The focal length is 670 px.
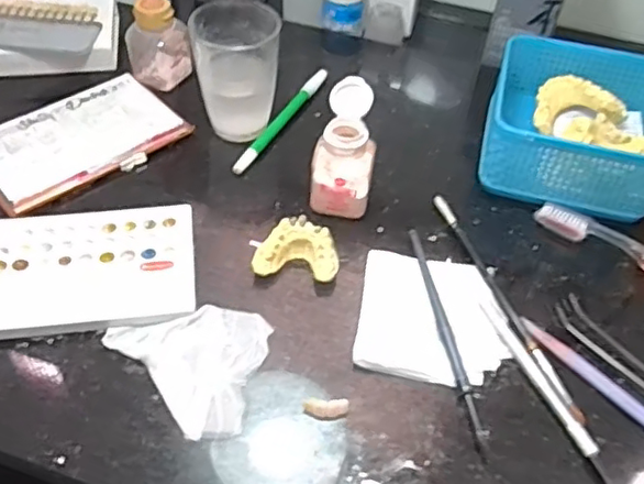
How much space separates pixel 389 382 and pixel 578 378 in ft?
0.382

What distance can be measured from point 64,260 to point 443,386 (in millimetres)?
259

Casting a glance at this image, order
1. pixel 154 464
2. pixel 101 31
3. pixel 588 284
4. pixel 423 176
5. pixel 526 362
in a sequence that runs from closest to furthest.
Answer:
pixel 154 464 → pixel 526 362 → pixel 588 284 → pixel 423 176 → pixel 101 31

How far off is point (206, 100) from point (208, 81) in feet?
0.053

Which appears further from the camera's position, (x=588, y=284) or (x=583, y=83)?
(x=583, y=83)

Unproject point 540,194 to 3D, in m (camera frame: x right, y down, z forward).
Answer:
(0.164, -0.036, 0.505)

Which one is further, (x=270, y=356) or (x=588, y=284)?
(x=588, y=284)

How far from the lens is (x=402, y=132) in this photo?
560 mm

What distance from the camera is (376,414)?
39.3 cm

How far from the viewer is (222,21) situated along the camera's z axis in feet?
1.716

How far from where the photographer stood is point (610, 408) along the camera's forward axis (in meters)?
0.401

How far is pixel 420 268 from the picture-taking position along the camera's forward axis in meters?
0.458

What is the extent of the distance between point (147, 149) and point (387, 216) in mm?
194

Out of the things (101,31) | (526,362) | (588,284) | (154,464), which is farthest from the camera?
(101,31)

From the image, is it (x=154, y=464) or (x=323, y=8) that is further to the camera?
(x=323, y=8)

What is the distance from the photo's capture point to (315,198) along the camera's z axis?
48.6cm

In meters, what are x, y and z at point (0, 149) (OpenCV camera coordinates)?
(-0.243, -0.070, 0.507)

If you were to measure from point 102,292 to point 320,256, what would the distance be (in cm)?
14.3

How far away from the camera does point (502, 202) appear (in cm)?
51.5

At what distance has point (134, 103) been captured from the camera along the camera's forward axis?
552mm

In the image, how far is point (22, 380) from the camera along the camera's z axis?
0.397 m

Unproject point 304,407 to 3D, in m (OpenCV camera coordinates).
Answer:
(-0.010, 0.097, 0.395)

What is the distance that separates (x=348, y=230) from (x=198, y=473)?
0.202 metres
